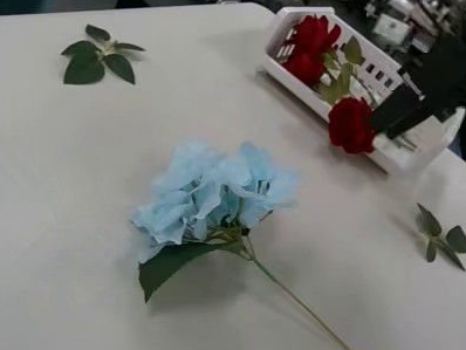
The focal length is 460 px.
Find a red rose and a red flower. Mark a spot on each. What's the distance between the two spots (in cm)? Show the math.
Red rose: at (307, 69), depth ≈ 83.3 cm
Red flower: at (313, 35), depth ≈ 84.3 cm
Offset across the image ≈ 6.5 cm
Depth offset = 84.3 - 83.3 = 1.0 cm
Total distance = √(offset across the image² + depth offset²) = √(6.5² + 1.0²) = 6.6 cm
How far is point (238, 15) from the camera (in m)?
1.04
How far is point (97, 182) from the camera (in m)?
0.45
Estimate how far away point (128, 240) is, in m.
0.42
